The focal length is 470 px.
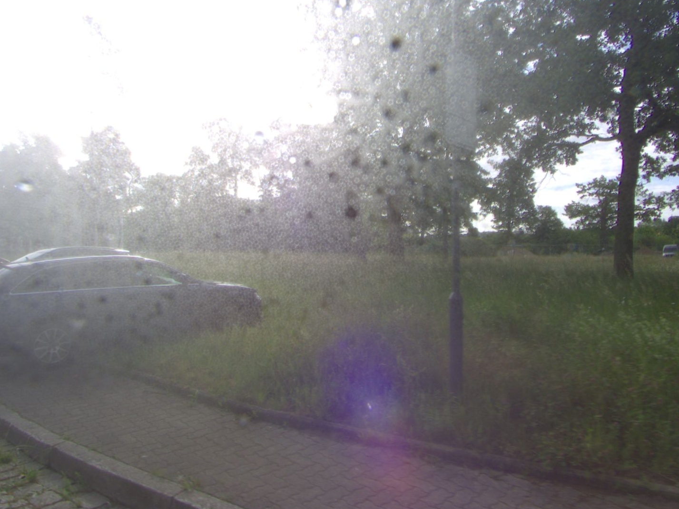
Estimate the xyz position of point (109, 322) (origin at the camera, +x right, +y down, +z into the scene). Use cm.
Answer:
(-325, 92, 640)

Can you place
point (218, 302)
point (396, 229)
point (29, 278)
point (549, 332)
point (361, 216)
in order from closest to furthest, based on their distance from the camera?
point (549, 332)
point (29, 278)
point (218, 302)
point (361, 216)
point (396, 229)

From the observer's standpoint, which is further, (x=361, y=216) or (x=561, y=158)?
(x=361, y=216)

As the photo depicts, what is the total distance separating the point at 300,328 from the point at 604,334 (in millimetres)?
3248

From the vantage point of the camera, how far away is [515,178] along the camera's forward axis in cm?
2172

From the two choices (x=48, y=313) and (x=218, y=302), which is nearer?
(x=48, y=313)

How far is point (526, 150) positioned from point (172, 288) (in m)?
14.3

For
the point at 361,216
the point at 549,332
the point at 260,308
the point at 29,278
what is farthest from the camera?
the point at 361,216

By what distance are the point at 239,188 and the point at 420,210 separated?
42963mm

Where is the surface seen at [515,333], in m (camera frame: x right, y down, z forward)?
(1.79, 0.78, 4.89)

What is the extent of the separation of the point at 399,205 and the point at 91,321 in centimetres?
2531

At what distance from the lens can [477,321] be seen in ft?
18.7

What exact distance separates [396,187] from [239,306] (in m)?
24.6

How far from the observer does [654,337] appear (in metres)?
4.47

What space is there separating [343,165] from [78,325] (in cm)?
2343

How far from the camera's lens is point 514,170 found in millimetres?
19067

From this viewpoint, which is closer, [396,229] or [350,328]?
[350,328]

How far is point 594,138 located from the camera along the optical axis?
17870mm

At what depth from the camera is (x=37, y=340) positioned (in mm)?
5820

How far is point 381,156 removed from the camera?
3059 centimetres

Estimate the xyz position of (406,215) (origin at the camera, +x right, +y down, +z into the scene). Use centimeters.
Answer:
(494, -283, 3539)

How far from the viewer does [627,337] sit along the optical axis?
4.58m

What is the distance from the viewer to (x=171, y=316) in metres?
7.05
